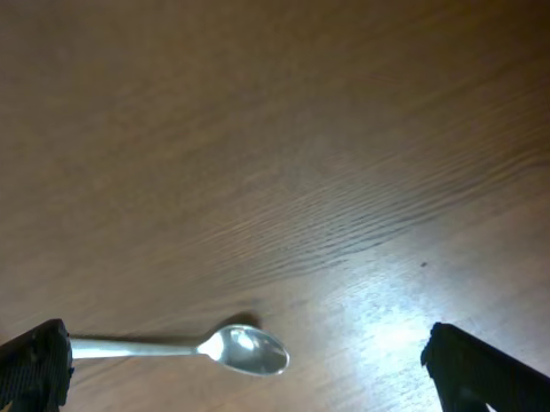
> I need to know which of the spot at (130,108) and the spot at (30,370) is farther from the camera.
The spot at (130,108).
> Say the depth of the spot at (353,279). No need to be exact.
32cm.
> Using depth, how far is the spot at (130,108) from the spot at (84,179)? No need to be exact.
6cm.
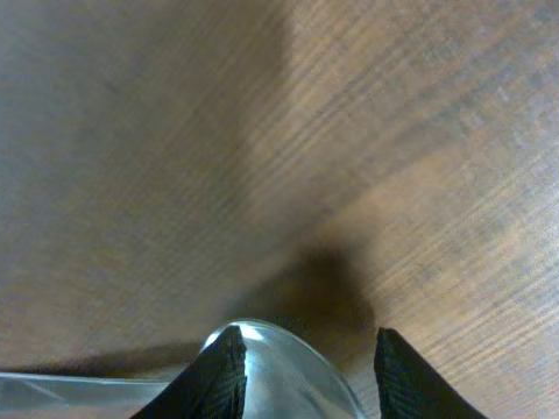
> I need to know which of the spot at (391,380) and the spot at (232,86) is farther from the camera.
The spot at (232,86).
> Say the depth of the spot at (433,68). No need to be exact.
9cm.
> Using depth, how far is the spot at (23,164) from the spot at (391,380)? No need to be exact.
15cm.
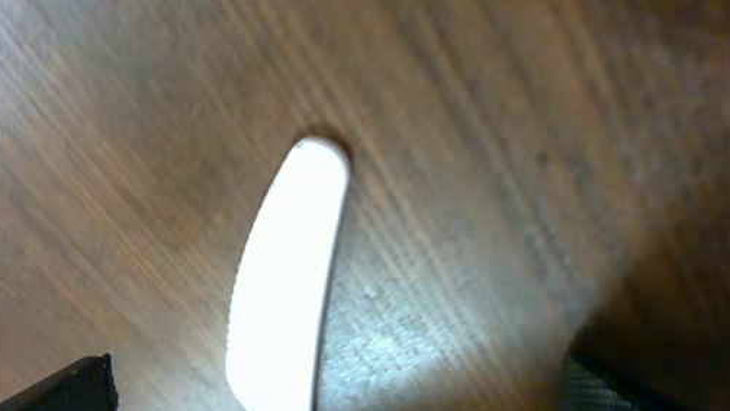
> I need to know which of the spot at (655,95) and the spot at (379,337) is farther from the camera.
The spot at (379,337).
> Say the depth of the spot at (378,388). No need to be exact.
11cm.
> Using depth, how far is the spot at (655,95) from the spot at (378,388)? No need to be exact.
8cm.
